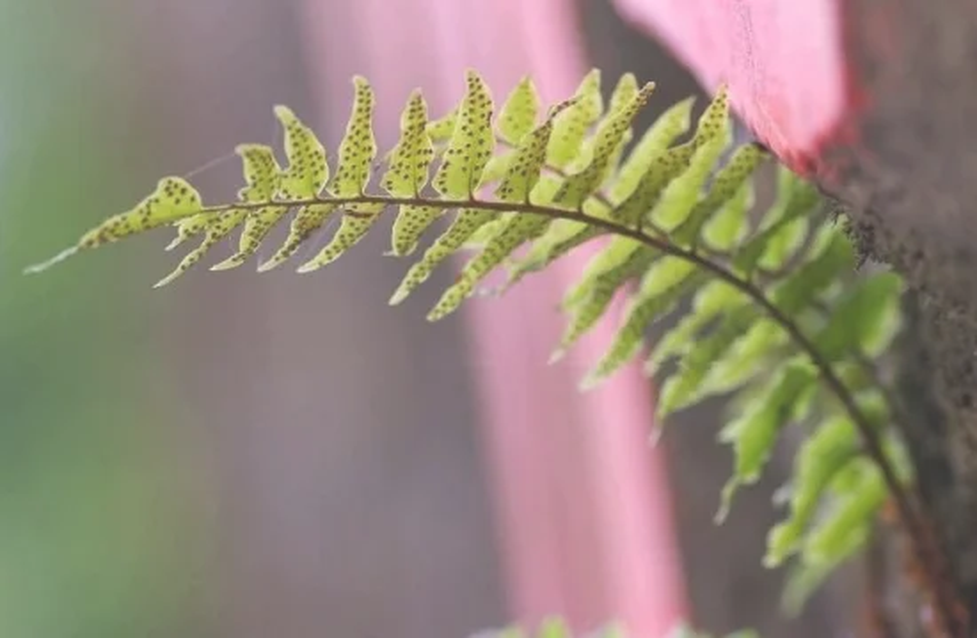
### So how far away from us is the fern leaf located at x=510, y=224 in this picture? A rough figure will do. Reply in plain English.
Maybe 32 centimetres.

